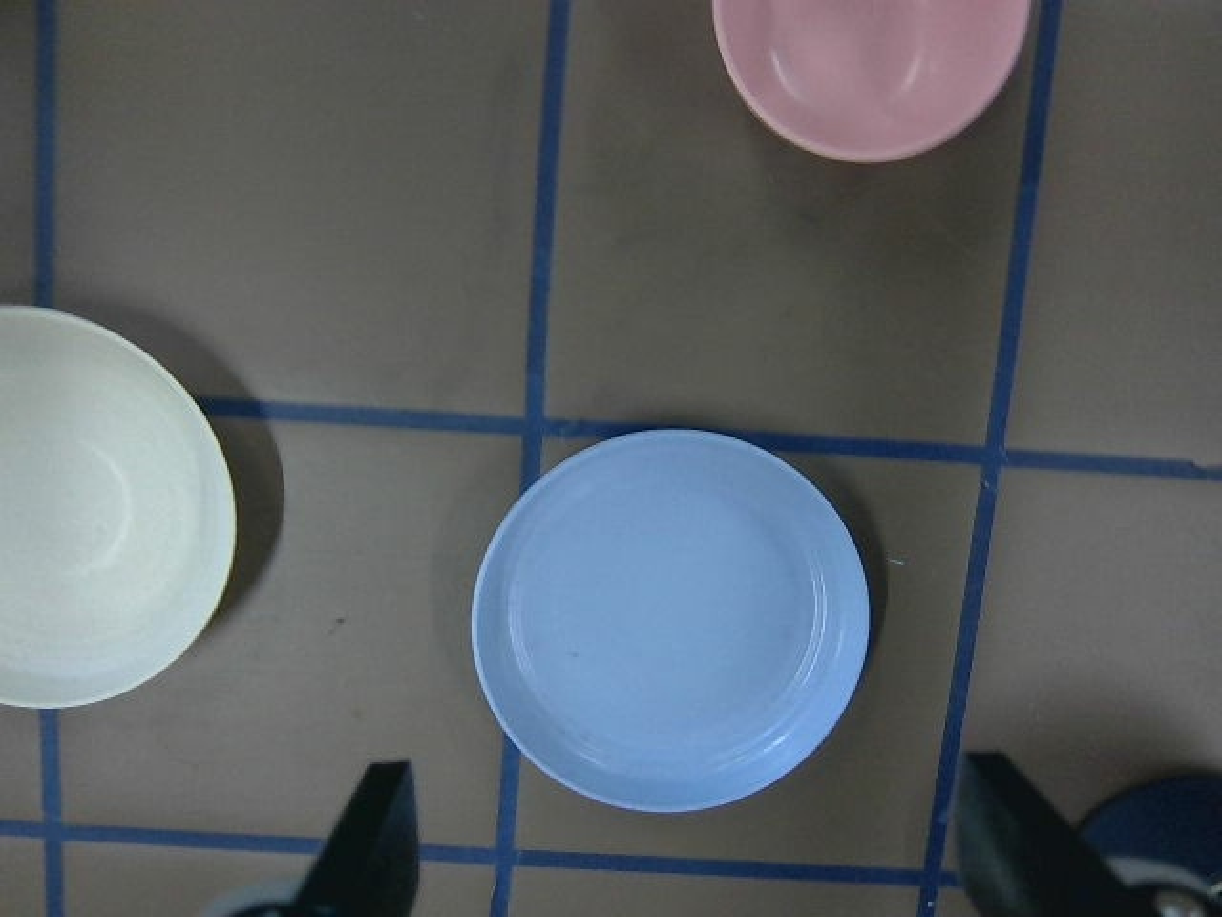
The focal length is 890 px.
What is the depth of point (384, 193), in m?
0.437
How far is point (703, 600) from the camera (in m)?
0.468
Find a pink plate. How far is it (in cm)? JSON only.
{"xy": [863, 81], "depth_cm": 42.4}
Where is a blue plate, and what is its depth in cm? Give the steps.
Pixel: (673, 612)
Edges: (531, 759), (808, 482)
Apparent size = √((808 - 531)² + (759 - 482)²) = 392 px
Real size ≈ 20.2 cm
Distance = focal length · real size / apparent size = 890 · 20.2 / 392 = 45.9 cm
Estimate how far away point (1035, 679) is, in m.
0.480
